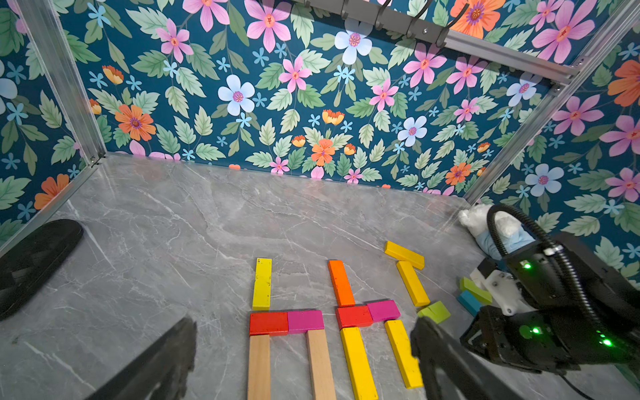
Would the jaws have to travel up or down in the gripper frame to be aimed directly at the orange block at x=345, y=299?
Down.

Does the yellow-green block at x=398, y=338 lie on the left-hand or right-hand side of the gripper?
Right.

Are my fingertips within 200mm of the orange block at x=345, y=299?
No.

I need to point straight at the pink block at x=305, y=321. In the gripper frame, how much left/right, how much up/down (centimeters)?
1cm to the left / 24cm down.

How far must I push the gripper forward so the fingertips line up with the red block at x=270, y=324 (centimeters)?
Approx. 17cm.

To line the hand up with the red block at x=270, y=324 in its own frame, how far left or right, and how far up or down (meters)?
0.06m to the left / 0.23m down.

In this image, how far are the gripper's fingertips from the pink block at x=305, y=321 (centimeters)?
Approx. 31cm.

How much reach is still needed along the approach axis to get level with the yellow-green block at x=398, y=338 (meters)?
Approx. 0.18m.

